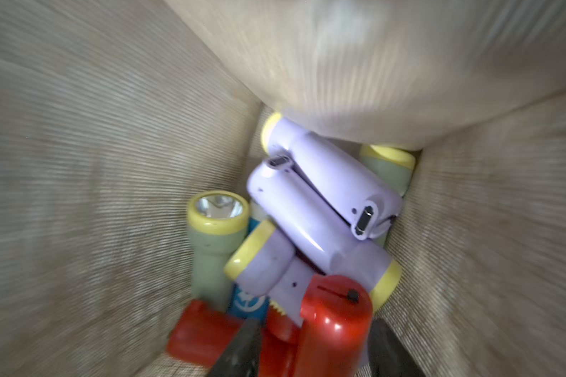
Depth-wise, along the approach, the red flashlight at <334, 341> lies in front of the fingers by 0.01 m.
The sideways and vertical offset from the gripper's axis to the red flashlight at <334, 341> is 0.01 m to the right and 0.02 m down.
